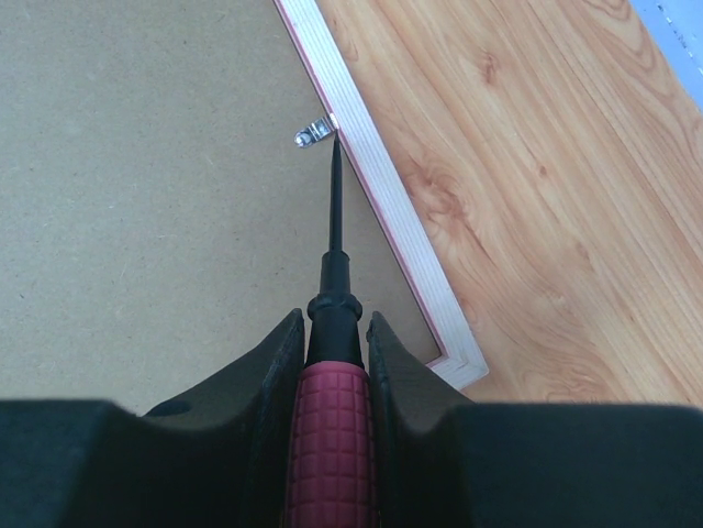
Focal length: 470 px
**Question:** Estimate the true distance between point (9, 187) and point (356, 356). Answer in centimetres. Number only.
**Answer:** 16.0

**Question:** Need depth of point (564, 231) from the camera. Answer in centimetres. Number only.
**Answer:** 23.1

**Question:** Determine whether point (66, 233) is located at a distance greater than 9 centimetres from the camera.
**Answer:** yep

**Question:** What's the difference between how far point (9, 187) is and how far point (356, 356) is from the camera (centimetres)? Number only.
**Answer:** 6.3

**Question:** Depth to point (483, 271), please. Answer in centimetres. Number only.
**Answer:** 22.5

